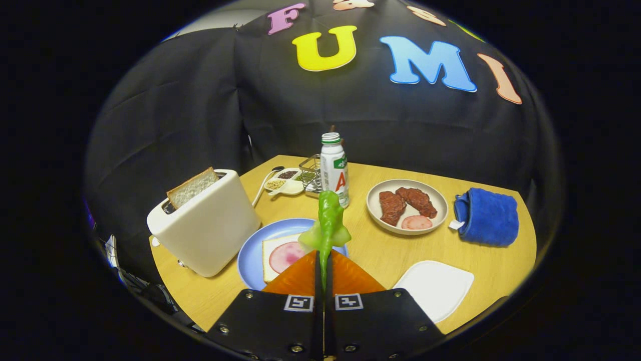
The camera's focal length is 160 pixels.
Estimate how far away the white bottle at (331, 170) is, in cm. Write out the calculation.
Actual size ≈ 6.1 cm
Edges: (320, 171), (347, 169)
Size in the image = √((347 − 320)² + (171 − 169)²) = 27 px
Depth = focal length × actual size ÷ size in the image = 160 × 6.1 ÷ 27 = 36.1 cm
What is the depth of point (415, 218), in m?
0.332
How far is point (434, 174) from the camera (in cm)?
57.0
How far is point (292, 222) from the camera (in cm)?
34.6
